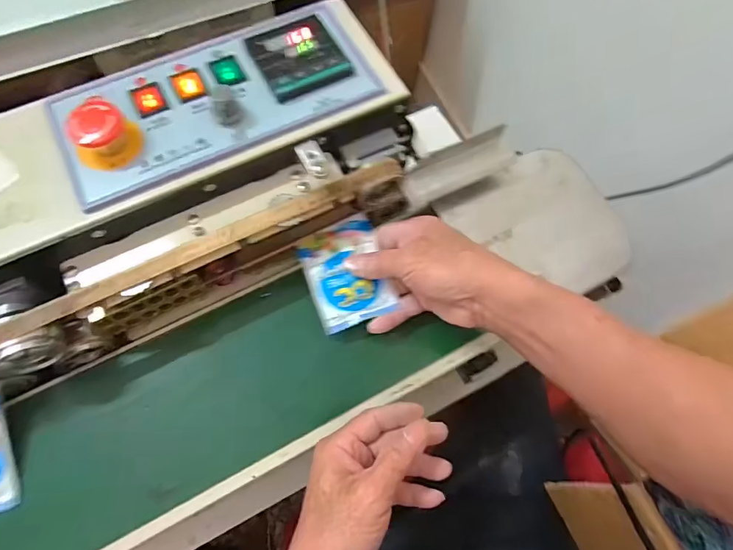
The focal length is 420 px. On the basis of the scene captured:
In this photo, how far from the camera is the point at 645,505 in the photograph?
1.251 ft

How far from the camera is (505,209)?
433mm

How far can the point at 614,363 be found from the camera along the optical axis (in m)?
0.277

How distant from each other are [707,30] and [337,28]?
858 millimetres

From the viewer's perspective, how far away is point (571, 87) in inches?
44.25

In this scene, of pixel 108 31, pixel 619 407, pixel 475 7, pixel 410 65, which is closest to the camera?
pixel 619 407

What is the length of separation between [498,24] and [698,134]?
583 mm

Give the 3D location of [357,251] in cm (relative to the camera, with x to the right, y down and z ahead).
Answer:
(-0.9, -2.2, 38.6)

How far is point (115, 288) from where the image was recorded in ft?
1.020

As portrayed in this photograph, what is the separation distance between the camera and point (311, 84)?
34.8 centimetres

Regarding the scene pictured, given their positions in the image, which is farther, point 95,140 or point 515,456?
point 515,456

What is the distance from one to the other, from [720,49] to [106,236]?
1.074 metres

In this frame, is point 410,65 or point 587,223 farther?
point 410,65

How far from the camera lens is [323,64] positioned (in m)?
0.355

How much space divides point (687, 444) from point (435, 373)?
0.179 m

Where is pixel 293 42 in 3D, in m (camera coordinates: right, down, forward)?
(-0.063, -0.199, 0.361)

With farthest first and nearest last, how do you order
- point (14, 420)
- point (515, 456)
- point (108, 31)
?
point (108, 31) → point (515, 456) → point (14, 420)

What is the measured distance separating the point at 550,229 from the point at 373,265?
205 millimetres

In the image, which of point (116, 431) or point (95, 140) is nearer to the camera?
point (95, 140)

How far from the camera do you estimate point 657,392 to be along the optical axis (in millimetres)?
268

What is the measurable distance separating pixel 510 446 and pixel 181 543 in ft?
1.319

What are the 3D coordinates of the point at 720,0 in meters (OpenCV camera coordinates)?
(0.647, -0.504, 0.807)

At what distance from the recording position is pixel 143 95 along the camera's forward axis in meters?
0.340
